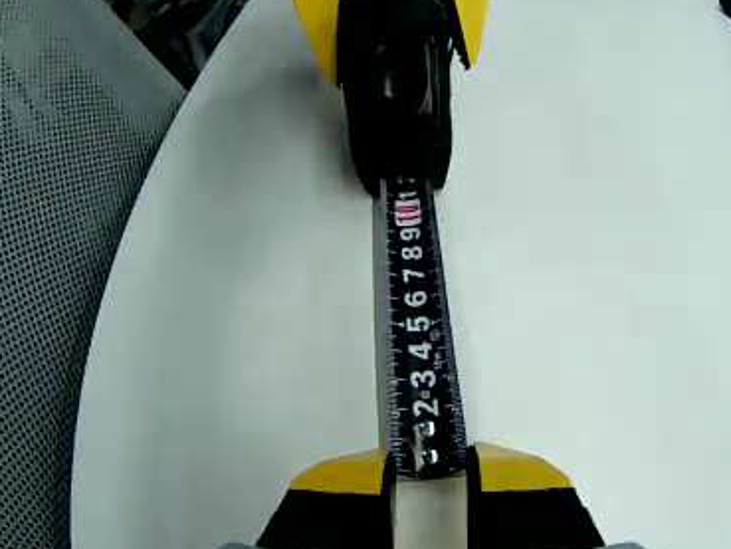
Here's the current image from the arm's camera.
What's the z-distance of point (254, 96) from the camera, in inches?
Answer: approximately 10.1 inches
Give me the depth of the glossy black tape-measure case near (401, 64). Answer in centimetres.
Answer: approximately 14.4 centimetres
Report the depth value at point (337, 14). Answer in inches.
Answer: approximately 6.0 inches
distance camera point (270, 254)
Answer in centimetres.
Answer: approximately 18.4 centimetres
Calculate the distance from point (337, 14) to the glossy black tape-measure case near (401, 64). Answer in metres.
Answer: approximately 0.041 metres
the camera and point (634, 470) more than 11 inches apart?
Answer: no
